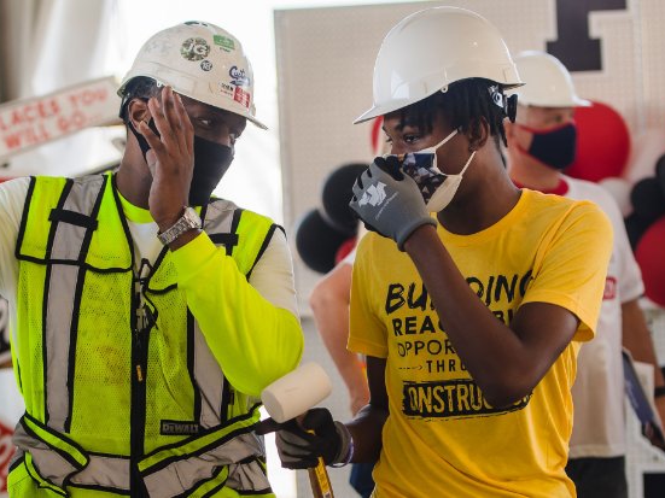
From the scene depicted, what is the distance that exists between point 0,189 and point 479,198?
40.8 inches

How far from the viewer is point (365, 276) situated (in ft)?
7.44

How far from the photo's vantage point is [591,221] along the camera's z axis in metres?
2.08

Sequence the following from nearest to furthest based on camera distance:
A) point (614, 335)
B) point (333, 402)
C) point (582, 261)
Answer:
point (582, 261) → point (614, 335) → point (333, 402)

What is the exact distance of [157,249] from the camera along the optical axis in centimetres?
220

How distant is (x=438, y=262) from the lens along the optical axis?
6.35ft

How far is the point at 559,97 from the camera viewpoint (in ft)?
13.6

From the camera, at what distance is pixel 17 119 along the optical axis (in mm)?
4878

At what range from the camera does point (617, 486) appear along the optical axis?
3803mm

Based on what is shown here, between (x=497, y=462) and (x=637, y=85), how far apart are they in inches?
130

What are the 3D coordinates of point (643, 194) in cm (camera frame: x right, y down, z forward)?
(145, -25, 478)

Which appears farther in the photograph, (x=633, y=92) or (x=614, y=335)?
(x=633, y=92)

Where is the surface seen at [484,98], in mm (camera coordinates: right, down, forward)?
(331, -329, 2230)

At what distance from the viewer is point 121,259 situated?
2.16 metres

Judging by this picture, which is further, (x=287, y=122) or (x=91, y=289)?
(x=287, y=122)

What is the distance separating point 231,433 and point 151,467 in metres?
0.18

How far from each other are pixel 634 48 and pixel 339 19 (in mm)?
1417

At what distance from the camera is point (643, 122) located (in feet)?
16.1

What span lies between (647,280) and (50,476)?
3349 millimetres

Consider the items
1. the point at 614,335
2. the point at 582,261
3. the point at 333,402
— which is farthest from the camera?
the point at 333,402

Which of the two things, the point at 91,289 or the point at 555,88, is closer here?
the point at 91,289

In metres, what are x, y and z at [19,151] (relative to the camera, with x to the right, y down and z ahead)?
(-1.50, -0.47, 4.89)

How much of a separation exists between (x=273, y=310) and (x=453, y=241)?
40 cm
